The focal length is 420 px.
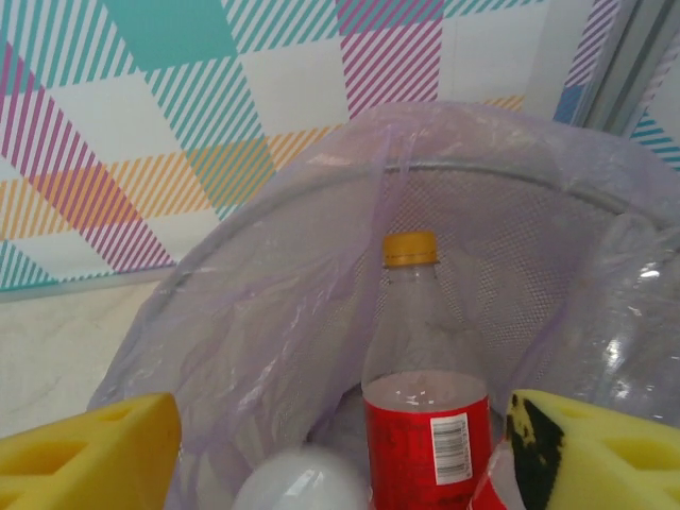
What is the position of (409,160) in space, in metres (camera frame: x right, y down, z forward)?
(0.037, -0.047, 0.207)

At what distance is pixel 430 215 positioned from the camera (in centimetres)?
23.0

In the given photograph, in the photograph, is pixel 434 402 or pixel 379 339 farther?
pixel 379 339

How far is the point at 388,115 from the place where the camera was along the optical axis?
205mm

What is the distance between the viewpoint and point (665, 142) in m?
0.369

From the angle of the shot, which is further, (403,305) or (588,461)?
(403,305)

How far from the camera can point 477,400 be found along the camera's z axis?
213mm

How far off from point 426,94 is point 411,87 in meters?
0.017

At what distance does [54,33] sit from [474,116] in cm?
33.5

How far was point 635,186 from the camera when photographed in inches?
6.89

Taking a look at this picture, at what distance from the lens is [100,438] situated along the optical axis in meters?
0.070

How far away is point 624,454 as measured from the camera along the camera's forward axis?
0.069m

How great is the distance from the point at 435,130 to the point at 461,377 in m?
0.126

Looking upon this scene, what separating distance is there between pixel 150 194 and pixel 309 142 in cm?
19.4

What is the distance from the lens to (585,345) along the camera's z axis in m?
0.208

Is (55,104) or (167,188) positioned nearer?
(55,104)

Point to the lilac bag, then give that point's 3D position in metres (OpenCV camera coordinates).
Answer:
[266, 307], at (-0.030, 0.022, 0.182)

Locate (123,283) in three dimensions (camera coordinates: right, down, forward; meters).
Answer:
(-0.285, 0.036, 0.561)
